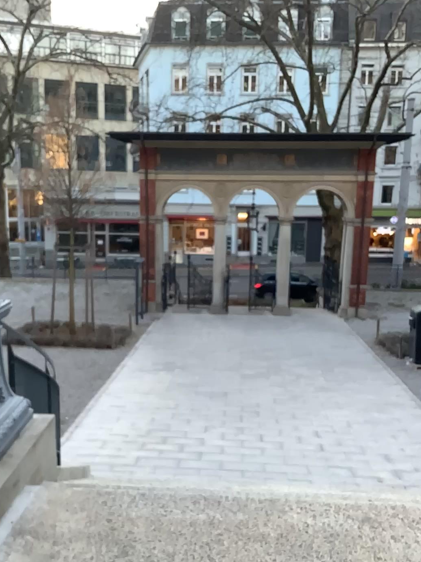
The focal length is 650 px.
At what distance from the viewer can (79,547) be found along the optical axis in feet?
9.29

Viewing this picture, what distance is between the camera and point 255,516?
315 cm

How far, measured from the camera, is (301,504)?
330 cm

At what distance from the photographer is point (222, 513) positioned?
318cm

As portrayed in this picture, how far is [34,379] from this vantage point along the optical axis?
4.71 m

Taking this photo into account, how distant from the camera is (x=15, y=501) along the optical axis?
3.24 meters

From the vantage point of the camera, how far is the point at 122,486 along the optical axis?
3.41 meters

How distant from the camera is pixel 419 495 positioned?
3.47m
